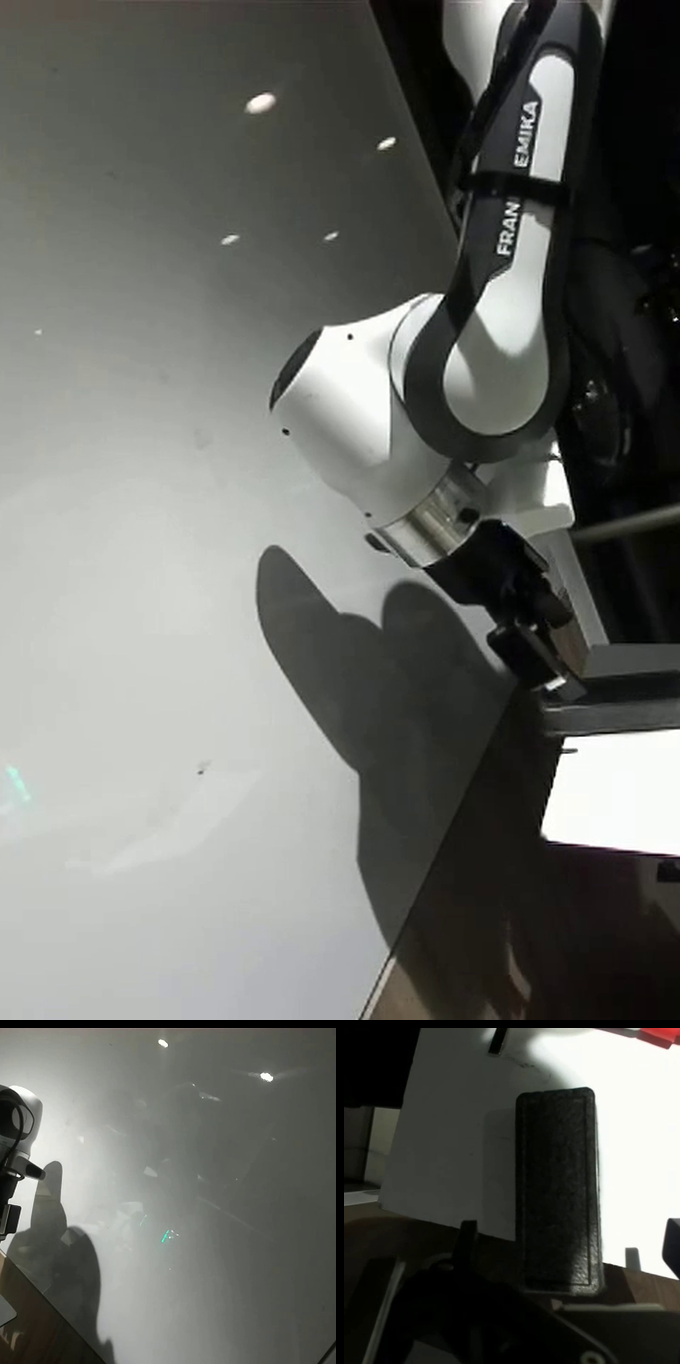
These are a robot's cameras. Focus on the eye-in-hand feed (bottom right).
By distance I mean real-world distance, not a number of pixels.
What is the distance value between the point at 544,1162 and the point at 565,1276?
7.1 cm

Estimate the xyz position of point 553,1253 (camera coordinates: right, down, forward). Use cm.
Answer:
(2.6, 3.5, 21.0)

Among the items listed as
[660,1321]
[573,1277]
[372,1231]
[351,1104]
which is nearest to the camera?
[660,1321]

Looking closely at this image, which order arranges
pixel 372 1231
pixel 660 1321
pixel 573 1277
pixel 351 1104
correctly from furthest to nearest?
pixel 372 1231 → pixel 351 1104 → pixel 573 1277 → pixel 660 1321

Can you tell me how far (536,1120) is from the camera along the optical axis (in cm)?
21.9

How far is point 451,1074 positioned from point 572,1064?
95mm

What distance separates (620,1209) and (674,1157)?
0.05 m

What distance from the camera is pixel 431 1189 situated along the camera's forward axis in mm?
266

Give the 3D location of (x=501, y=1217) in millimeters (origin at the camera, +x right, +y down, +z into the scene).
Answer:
(-8, 16, 249)

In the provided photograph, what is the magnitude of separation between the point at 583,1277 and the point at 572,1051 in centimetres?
15.7

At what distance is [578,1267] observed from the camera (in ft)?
0.67

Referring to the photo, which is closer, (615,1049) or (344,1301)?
(615,1049)

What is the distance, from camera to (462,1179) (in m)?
0.26

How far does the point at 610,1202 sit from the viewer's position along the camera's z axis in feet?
0.76

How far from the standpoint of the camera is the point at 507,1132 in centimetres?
25.5

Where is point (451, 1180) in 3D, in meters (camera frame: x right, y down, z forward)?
(-0.047, -0.012, 0.263)

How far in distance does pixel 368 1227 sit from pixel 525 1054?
0.64m

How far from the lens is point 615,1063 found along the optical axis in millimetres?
235

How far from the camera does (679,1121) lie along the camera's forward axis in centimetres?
22.4

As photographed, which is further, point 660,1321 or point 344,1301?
point 344,1301

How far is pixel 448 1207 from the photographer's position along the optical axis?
26.0 cm

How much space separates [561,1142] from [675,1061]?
0.312ft

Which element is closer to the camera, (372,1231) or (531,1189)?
(531,1189)
